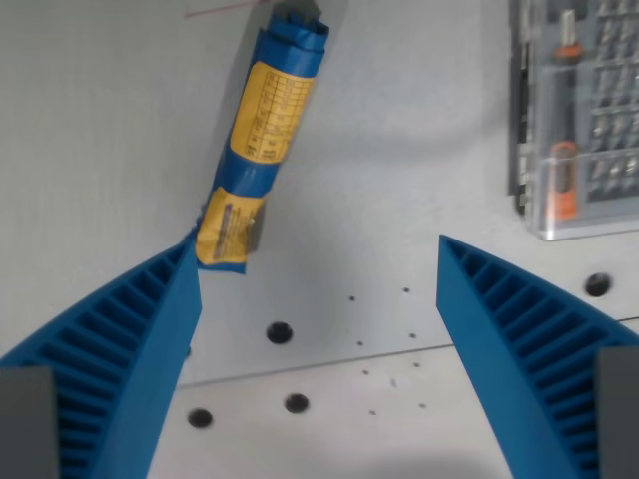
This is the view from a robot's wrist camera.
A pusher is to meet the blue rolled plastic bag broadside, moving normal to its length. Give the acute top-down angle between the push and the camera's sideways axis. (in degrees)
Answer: 23
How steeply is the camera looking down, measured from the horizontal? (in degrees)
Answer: 64
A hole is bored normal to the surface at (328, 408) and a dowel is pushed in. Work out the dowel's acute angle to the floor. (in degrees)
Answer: 90
